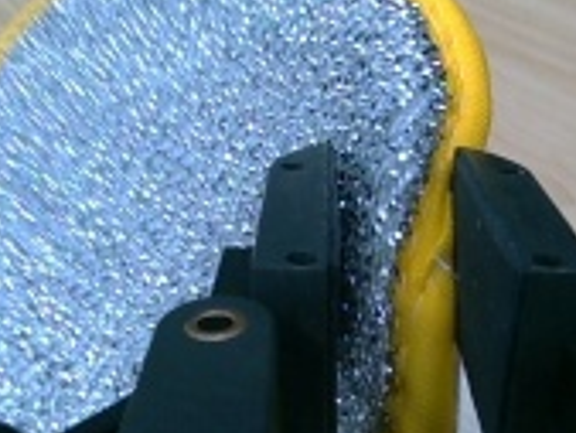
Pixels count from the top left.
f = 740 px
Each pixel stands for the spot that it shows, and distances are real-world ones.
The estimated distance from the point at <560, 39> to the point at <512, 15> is 27 millimetres.
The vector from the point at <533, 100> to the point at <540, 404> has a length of 247 millimetres.
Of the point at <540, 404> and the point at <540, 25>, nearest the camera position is the point at <540, 404>.
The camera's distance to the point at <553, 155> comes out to 280 millimetres.
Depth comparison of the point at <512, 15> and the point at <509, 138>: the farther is the point at <512, 15>.
